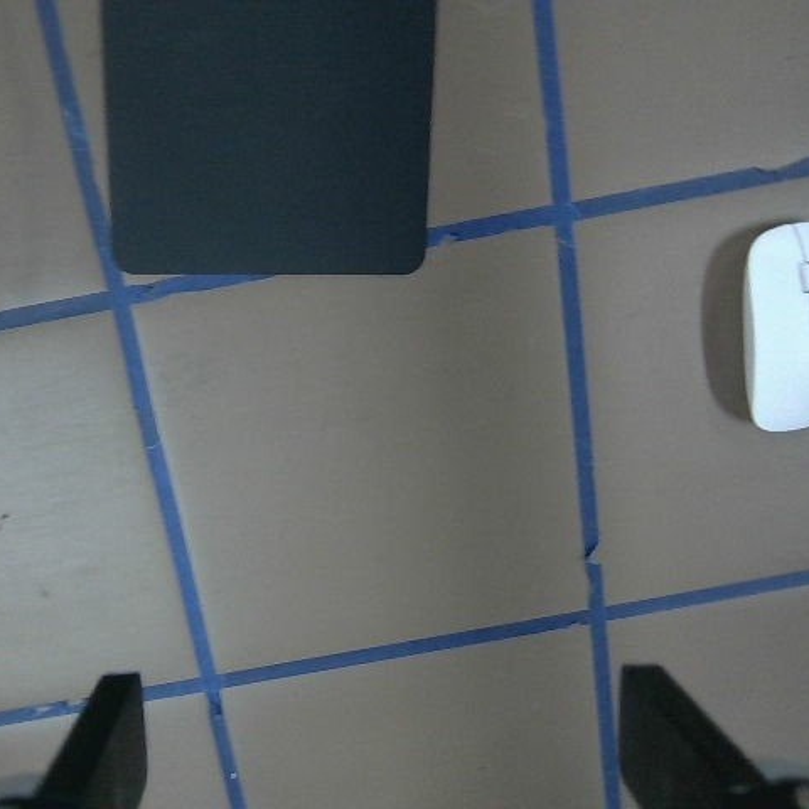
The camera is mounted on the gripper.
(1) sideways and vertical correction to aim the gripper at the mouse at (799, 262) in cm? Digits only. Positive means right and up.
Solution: [23.1, 10.3]
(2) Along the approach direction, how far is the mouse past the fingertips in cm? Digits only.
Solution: 25.0
